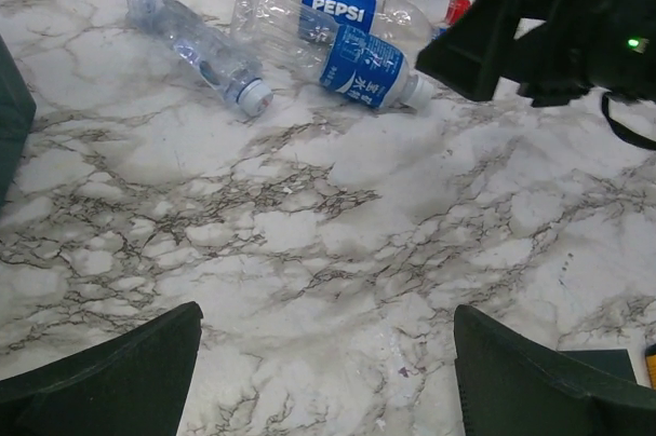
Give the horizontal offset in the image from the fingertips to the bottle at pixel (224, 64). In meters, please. That's 0.108 metres left.
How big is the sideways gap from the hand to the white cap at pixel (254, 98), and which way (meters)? 0.080 metres left, approximately.
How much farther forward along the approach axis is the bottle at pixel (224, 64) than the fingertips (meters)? That'd be 0.314 metres.
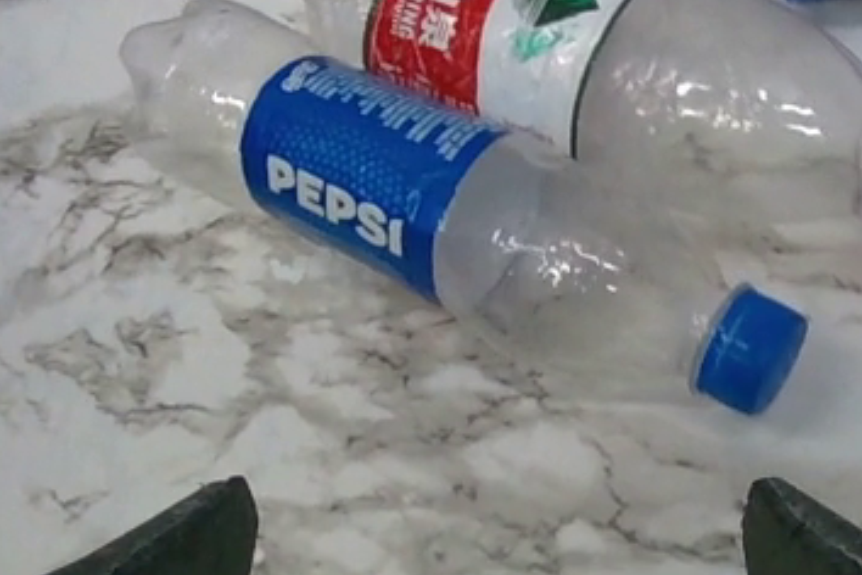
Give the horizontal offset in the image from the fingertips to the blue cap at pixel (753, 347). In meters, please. That's 0.061 metres right.
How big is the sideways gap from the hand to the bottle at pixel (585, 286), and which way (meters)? 0.021 metres right, approximately.
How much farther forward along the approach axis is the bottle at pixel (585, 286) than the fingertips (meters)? That'd be 0.107 metres.
